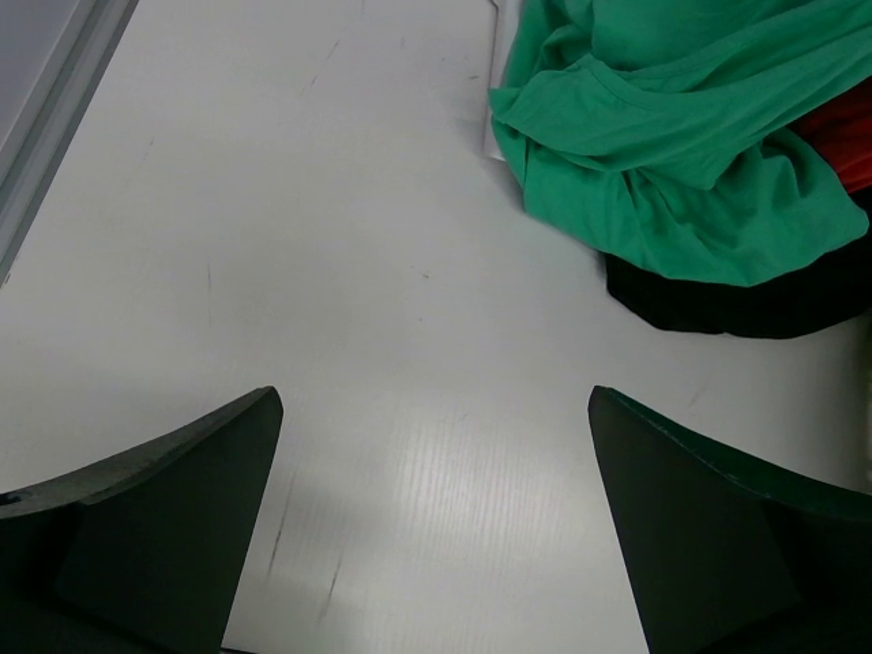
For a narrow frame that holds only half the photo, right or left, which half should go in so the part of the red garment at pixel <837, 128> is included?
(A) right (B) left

A

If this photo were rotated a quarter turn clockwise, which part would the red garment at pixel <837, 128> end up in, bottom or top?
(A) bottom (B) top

A

